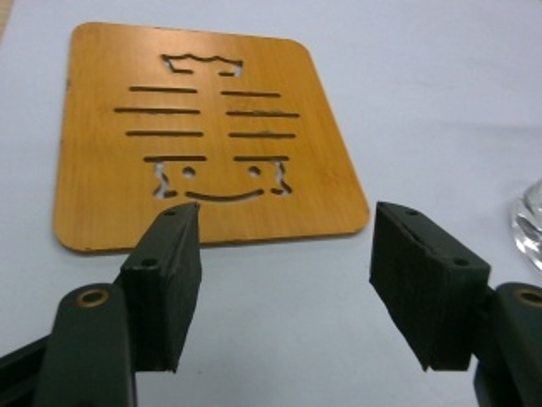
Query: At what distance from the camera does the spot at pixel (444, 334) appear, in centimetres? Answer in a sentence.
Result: From the lens, the spot at pixel (444, 334) is about 7.4 centimetres away.
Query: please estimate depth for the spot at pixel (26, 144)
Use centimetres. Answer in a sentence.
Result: Seen from the camera, the spot at pixel (26, 144) lies at a depth of 15.7 centimetres.
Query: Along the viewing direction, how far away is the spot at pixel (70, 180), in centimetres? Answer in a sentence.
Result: From the viewpoint of this photo, the spot at pixel (70, 180) is 15.0 centimetres away.
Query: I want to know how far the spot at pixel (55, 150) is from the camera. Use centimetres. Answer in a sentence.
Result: The spot at pixel (55, 150) sits 15.9 centimetres from the camera.
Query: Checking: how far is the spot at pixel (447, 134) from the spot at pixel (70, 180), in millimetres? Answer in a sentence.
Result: The 3D distance between the spot at pixel (447, 134) and the spot at pixel (70, 180) comes to 217 millimetres.
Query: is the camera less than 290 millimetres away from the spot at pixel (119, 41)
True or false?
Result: true
